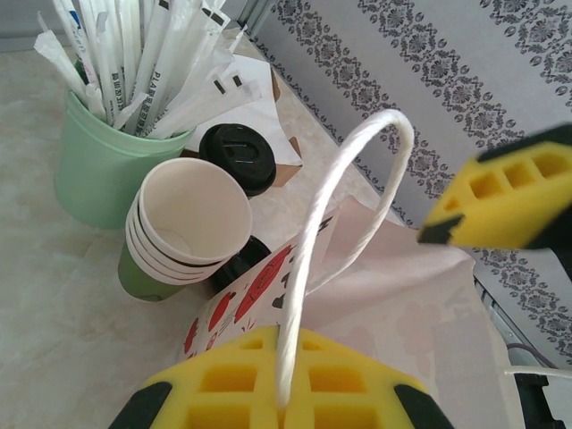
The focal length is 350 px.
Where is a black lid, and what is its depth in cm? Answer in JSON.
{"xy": [233, 147], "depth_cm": 36.8}
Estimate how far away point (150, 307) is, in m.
0.36
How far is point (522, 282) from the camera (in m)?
0.69
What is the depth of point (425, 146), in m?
0.68
